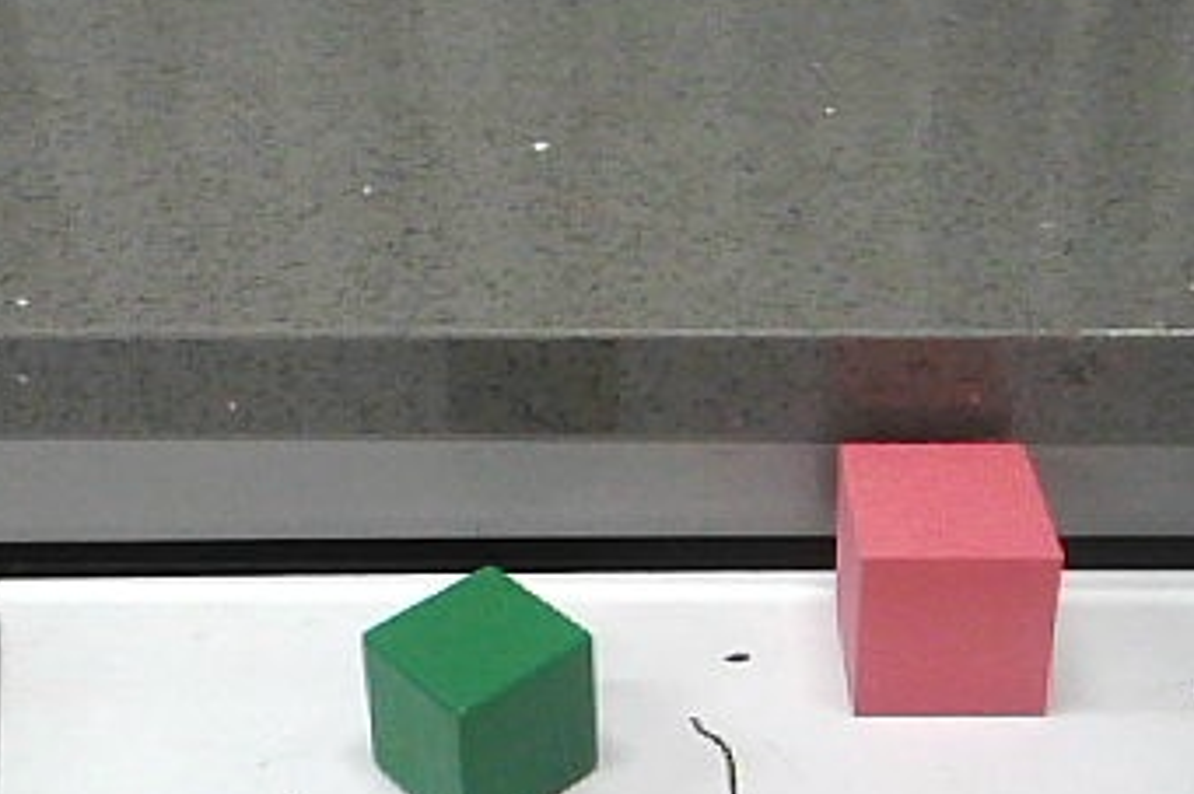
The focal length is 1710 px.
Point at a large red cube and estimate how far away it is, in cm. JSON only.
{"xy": [947, 543], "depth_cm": 50.3}
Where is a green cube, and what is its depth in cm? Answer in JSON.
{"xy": [481, 673], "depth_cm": 47.3}
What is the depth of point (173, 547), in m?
0.60
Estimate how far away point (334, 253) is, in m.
0.60
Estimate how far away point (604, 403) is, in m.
0.56
